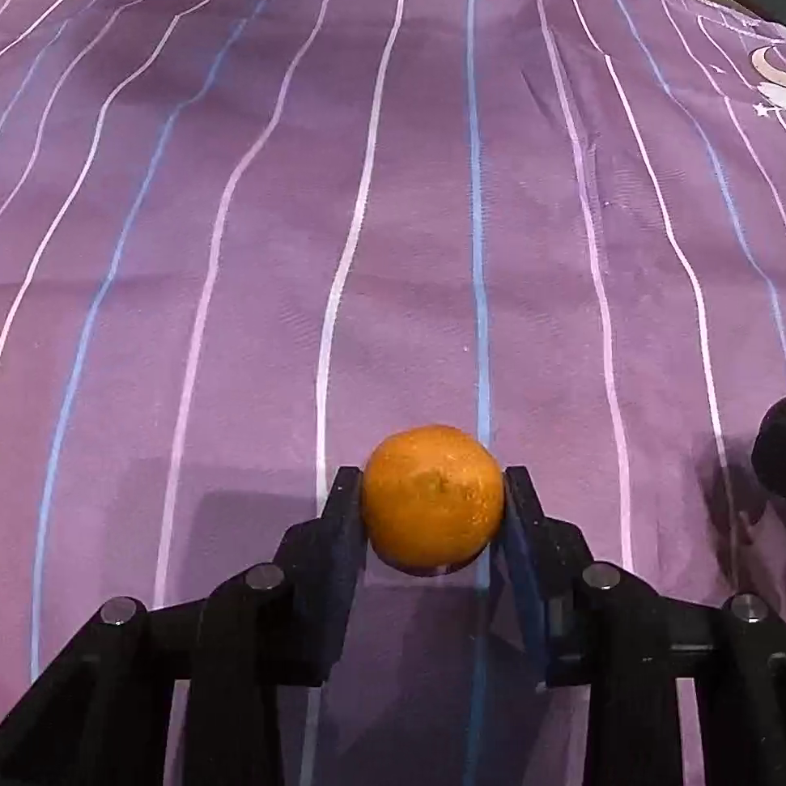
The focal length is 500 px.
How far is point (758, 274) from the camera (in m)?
0.183
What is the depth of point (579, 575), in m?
0.078
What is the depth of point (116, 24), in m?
0.201
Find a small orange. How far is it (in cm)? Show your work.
Location: (433, 487)
Edges: (362, 499), (503, 499)
Apparent size = 503 - 362 = 141 px
Actual size ≈ 3.2 cm
Distance = focal length * actual size / apparent size = 500 * 3.2 / 141 = 11.3 cm
